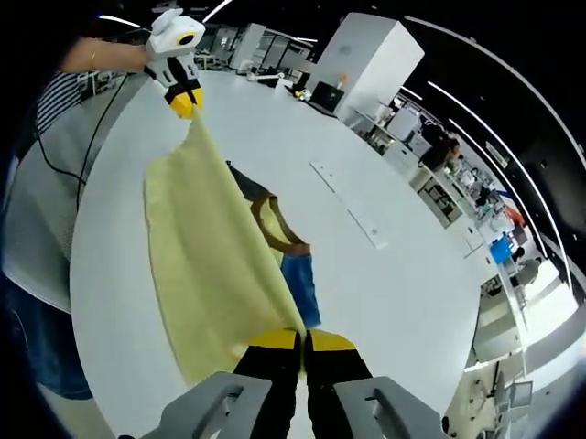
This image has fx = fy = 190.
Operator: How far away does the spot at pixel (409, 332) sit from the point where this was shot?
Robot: Close to 11.9 inches.
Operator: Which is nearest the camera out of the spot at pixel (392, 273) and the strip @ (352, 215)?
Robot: Going with the spot at pixel (392, 273).
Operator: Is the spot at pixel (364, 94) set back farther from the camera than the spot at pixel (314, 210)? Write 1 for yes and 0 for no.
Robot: 1
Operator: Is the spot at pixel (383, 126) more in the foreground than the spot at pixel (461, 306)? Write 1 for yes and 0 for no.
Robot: 0
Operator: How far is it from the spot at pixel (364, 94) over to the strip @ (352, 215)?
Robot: roughly 113.0 inches
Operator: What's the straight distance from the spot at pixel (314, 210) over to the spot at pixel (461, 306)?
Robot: About 22.5 inches apart.
